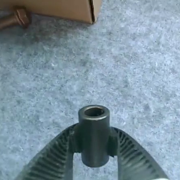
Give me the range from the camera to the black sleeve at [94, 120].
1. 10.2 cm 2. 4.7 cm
1
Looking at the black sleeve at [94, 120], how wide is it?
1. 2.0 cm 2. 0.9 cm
1
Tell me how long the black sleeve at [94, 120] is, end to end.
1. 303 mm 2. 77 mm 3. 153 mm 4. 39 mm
4
